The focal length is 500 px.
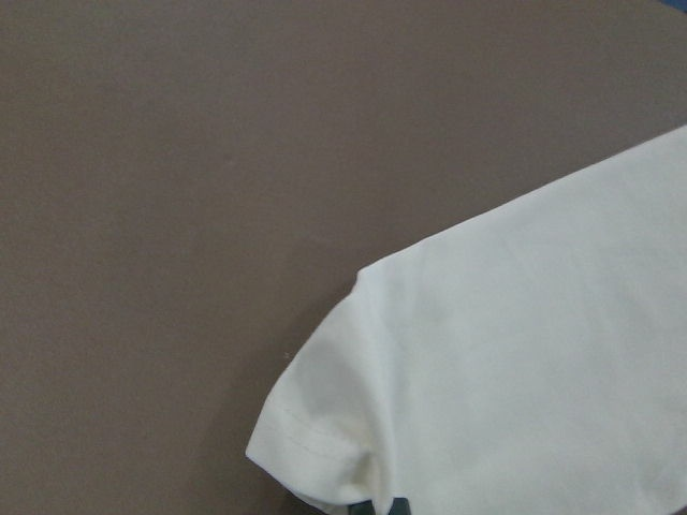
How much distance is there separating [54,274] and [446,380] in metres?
0.153

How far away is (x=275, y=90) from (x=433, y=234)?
0.090 metres

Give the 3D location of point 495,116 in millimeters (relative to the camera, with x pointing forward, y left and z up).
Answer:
(211, -64, 61)

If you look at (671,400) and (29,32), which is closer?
(671,400)

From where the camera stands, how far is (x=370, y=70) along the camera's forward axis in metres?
0.214

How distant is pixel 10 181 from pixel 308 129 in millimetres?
120

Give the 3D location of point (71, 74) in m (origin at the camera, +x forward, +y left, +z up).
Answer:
(0.209, 0.115, 0.078)

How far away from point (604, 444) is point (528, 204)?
0.311ft

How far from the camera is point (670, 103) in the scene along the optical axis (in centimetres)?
21.5

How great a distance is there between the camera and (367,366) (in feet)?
0.552

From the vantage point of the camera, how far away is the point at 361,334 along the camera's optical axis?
6.79 inches

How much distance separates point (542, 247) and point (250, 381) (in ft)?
0.408

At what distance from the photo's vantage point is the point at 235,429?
0.180 metres

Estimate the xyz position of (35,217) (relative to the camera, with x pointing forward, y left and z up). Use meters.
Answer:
(0.194, 0.120, 0.017)

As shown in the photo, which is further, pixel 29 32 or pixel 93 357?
pixel 29 32

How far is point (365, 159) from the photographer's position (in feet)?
0.672

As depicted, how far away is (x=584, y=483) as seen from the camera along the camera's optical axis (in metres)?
0.178

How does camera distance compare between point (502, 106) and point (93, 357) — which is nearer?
point (93, 357)

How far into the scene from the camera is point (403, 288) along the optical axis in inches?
7.47

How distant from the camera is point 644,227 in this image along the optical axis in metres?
0.201

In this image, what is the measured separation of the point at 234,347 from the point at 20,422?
0.079 metres
